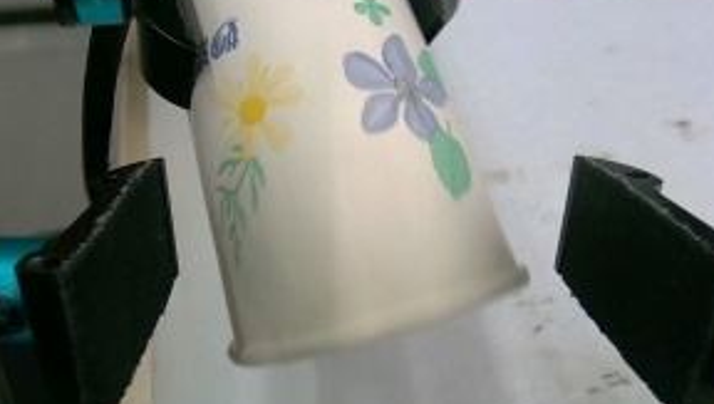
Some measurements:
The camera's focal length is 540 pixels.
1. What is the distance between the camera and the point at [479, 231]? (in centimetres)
~10.0 centimetres
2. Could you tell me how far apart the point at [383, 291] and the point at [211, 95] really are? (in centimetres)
~5.1 centimetres
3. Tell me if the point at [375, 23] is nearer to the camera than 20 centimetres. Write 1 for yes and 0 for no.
1
